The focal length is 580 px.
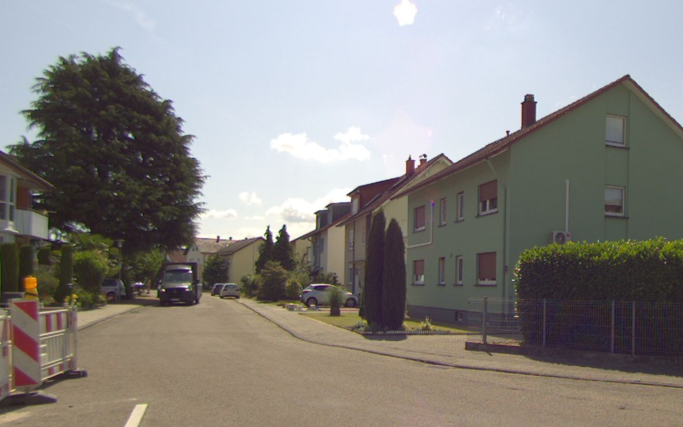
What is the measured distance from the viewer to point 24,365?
25.9 ft

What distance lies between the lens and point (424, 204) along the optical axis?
2953cm

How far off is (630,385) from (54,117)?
46.6m

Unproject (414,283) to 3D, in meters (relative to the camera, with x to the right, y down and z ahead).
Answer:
(3.84, 3.54, 30.36)

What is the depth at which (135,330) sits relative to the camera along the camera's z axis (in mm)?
17443

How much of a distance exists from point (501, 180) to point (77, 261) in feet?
73.2

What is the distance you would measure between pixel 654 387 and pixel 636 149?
17.0 m

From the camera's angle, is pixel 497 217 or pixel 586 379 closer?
pixel 586 379

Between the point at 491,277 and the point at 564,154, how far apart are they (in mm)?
5389

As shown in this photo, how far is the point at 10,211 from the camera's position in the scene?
32.7 m

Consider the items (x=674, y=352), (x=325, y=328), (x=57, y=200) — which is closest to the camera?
(x=674, y=352)

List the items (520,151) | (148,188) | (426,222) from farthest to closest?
(148,188) > (426,222) > (520,151)

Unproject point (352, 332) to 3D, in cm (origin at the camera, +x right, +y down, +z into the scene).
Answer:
(32, 333, 1697)

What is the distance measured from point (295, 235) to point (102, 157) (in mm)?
27921

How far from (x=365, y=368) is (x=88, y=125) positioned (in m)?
53.6

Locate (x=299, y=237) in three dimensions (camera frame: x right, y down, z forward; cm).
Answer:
(-486, 285, 7228)

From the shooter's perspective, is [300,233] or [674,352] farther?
[300,233]

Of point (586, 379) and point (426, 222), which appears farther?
point (426, 222)

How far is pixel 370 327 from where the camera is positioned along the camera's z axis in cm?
1764

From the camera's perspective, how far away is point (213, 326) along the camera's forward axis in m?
19.2

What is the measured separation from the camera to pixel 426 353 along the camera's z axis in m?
12.4

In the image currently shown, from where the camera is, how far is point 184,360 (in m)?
10.7

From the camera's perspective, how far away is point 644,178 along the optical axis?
2257 cm
